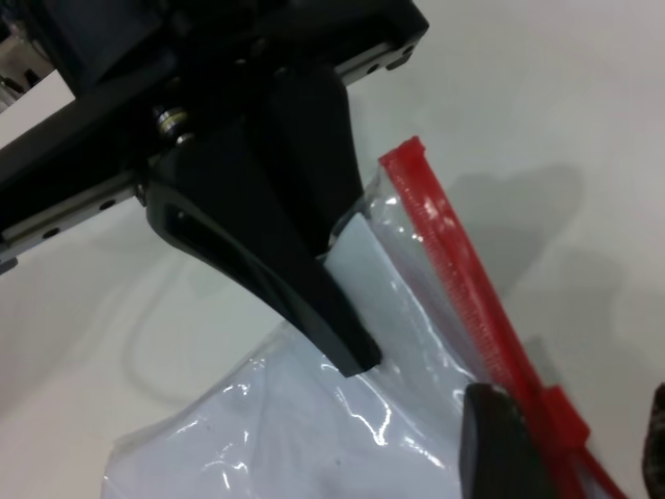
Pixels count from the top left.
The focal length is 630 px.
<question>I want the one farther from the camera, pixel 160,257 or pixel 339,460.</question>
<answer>Pixel 160,257</answer>
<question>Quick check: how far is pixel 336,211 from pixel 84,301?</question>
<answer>25.2 cm</answer>
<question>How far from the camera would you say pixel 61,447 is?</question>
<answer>30.3 cm</answer>
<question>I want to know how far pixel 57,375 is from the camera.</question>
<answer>33.5 cm</answer>
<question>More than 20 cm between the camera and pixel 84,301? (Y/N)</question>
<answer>Y</answer>
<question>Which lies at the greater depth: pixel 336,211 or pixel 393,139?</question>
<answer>Pixel 393,139</answer>
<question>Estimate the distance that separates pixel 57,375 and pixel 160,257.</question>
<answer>8.1 cm</answer>
